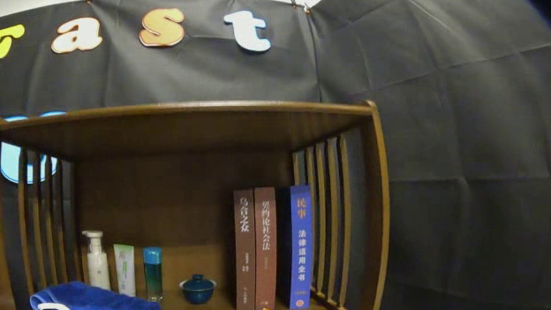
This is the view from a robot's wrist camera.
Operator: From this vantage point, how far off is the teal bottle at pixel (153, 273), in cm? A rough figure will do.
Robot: 48 cm from the camera.
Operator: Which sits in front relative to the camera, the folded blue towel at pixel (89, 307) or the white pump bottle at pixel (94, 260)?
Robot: The folded blue towel.
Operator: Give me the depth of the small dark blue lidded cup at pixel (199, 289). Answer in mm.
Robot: I'd say 486 mm.
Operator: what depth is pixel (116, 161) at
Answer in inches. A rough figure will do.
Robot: Roughly 23 in.
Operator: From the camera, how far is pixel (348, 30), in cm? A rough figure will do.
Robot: 123 cm, roughly.
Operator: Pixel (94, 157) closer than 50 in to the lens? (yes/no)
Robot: yes
